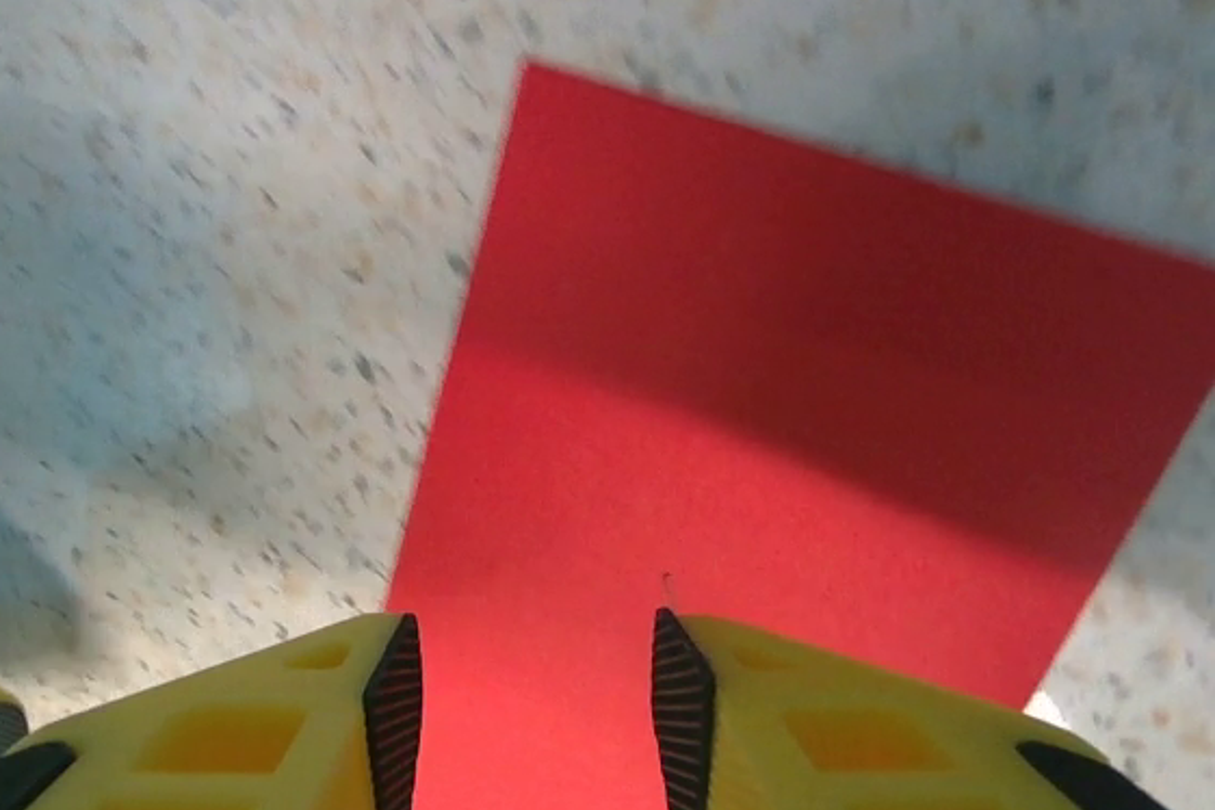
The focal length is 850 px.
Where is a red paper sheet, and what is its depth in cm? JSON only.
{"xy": [865, 401], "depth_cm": 11.3}
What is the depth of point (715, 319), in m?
0.120
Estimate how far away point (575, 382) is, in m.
0.131
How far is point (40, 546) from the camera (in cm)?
19.6
